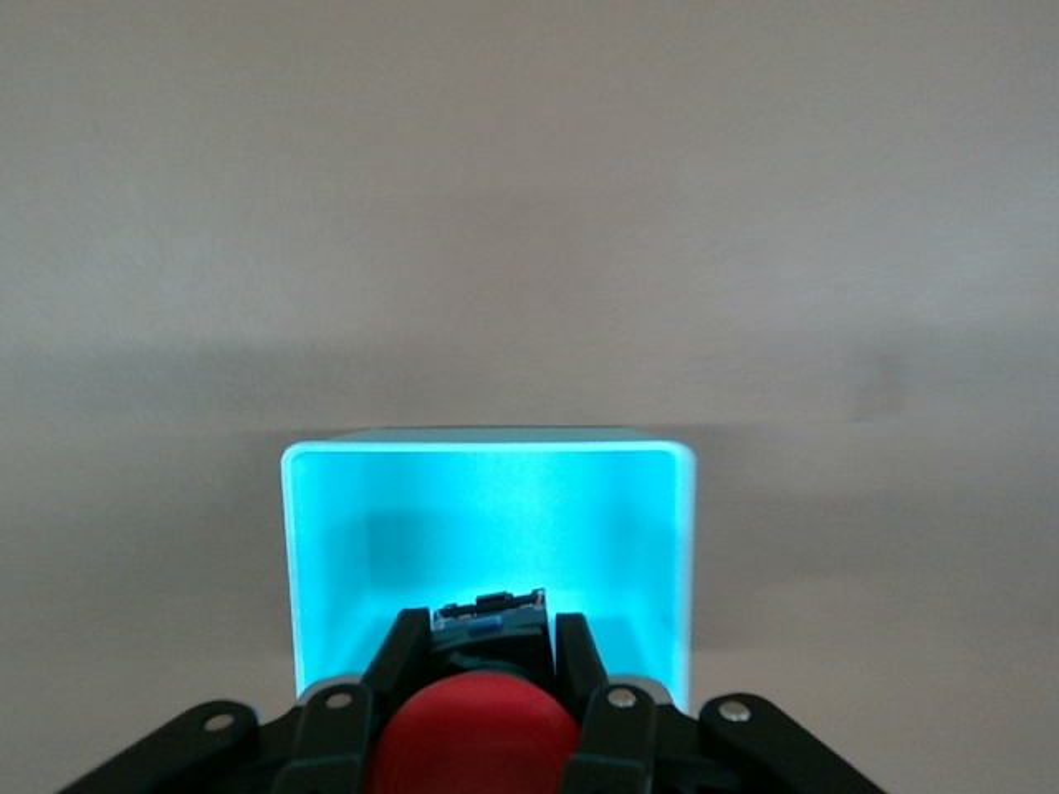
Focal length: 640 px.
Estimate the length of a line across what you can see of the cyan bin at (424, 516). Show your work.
Real span ≈ 14.4 cm
Edges: (289, 557), (691, 568)
Span in the image = √((691 - 289)² + (568 - 557)²) = 402 px
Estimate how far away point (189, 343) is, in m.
0.285
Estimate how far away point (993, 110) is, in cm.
26.8
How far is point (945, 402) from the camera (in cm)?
28.7
